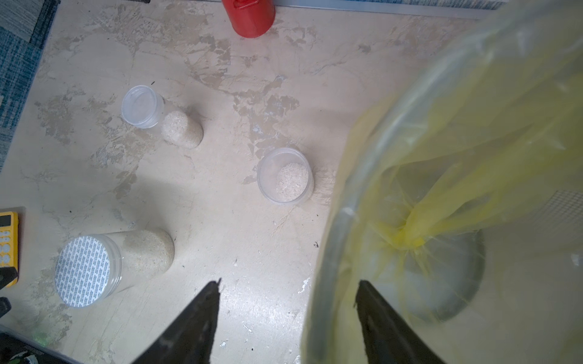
(1) 10 cm forward along the gripper axis — would that still leave it short of the moldy rice? Reply YES or NO.
Solution: YES
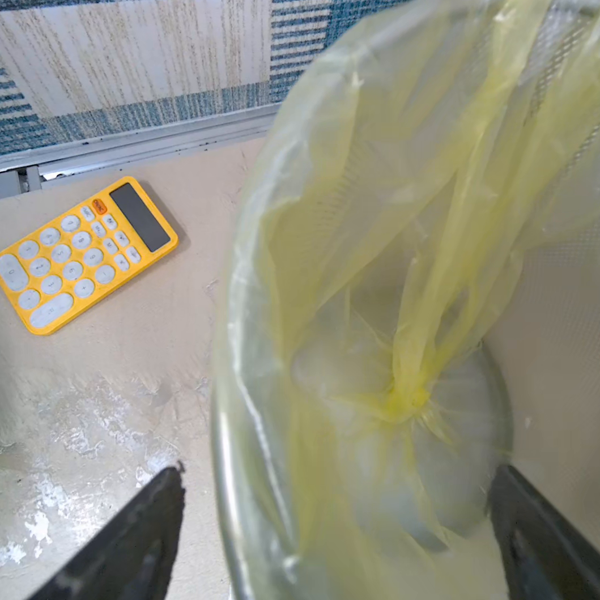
(2) 35 cm forward along the gripper axis — would that still leave it short of the yellow calculator? Reply YES or NO.
Solution: NO
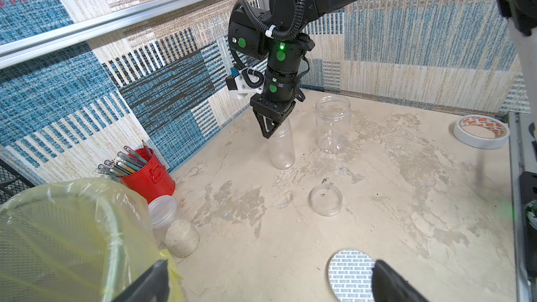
(3) 90 cm forward along the gripper axis — would that still leave it short of the wide jar near (x=333, y=124)? Reply YES or NO.
Solution: NO
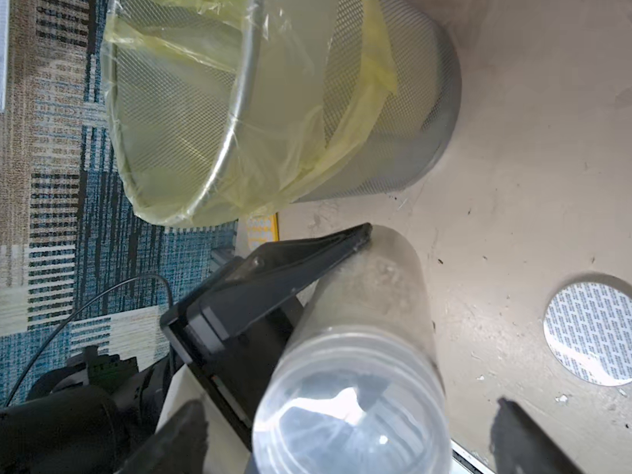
(4) 40 cm forward along the gripper axis — would that still leave it short of the bin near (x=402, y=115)? Reply YES or NO.
Solution: NO
